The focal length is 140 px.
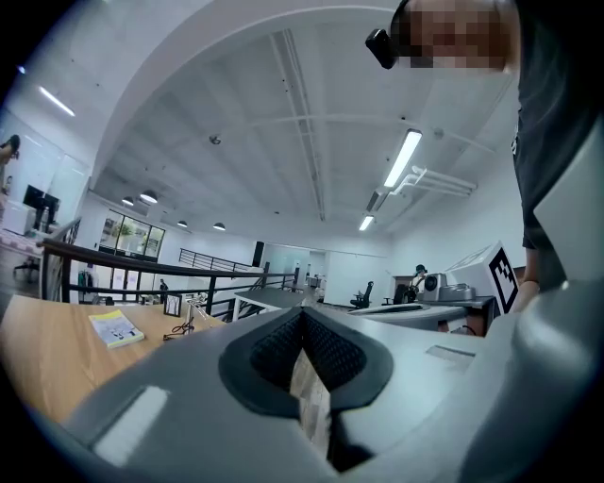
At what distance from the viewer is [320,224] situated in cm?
577.1

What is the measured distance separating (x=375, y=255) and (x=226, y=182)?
5.987 meters

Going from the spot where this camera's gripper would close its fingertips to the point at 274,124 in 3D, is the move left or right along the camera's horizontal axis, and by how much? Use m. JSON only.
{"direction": "left", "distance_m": 0.506}

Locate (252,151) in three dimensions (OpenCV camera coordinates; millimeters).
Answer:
(-1115, -1974, 2817)

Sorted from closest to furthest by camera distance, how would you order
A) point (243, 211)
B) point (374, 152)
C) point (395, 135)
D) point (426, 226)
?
point (395, 135)
point (374, 152)
point (426, 226)
point (243, 211)

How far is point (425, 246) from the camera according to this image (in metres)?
3.308

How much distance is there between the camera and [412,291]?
195.5 cm

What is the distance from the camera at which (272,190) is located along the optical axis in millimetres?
4399

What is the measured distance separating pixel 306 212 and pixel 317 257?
1.874 metres

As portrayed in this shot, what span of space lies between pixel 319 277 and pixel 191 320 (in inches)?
212.08

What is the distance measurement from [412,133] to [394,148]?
95.5 cm

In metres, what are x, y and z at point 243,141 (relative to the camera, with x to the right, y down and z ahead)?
(-1.251, -2.063, 2.555)

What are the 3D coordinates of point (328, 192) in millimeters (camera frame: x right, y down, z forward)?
(777, -1335, 3973)

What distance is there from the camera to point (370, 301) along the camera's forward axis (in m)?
4.827

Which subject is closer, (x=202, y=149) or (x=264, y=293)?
(x=264, y=293)

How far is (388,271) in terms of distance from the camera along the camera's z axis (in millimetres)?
4964

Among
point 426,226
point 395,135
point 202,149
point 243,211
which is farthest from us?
point 243,211

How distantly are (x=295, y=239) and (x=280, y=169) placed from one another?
2967 millimetres

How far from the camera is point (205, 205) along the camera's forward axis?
5.914 metres

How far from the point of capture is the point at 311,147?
2307mm

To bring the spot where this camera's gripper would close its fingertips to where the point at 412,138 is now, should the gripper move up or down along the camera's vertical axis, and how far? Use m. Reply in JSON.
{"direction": "up", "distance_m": 1.272}

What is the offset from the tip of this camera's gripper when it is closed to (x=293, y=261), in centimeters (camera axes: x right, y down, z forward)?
(-33.6, 88.0, 562.3)

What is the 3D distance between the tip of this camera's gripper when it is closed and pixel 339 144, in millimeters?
2901

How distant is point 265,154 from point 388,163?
261.8 cm

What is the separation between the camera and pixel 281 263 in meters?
5.775

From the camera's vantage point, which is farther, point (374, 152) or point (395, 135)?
point (374, 152)

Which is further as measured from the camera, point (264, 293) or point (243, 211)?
point (243, 211)
